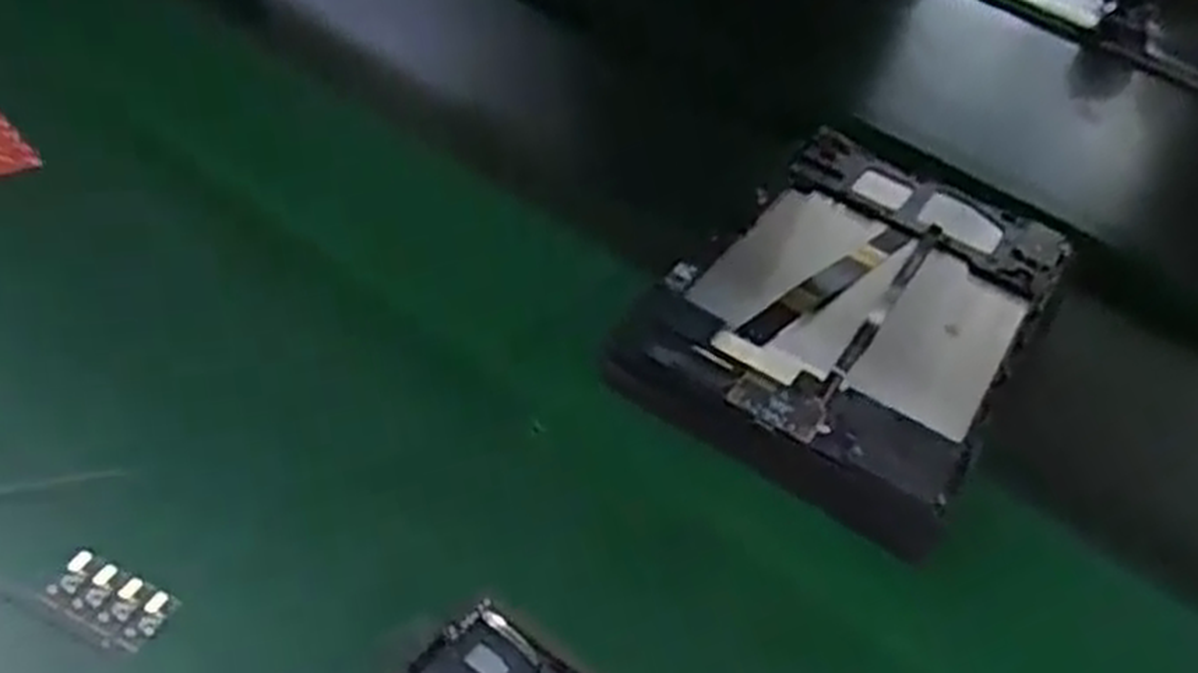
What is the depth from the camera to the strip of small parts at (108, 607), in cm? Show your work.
Opposite edges: (64, 568), (157, 635)
Physical span parallel to the image plane ≈ 3.7 cm
Span in pixels = √((157 − 64)² + (635 − 568)²) = 115 px
Focal length ≈ 1080 px
Distance = focal length × physical span ÷ span in pixels = 1080 × 3.7 ÷ 115 = 34.7 cm
